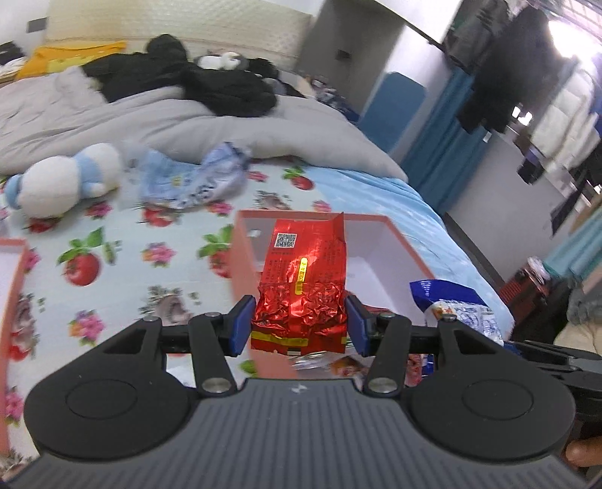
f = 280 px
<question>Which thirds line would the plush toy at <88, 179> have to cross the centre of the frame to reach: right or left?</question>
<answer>right</answer>
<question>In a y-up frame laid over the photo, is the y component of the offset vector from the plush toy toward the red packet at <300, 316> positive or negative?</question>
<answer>negative</answer>
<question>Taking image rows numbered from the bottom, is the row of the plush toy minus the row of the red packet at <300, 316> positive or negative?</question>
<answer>positive</answer>
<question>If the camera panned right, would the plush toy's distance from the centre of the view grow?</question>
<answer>yes</answer>
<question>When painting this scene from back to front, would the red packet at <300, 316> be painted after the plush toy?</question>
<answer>yes</answer>
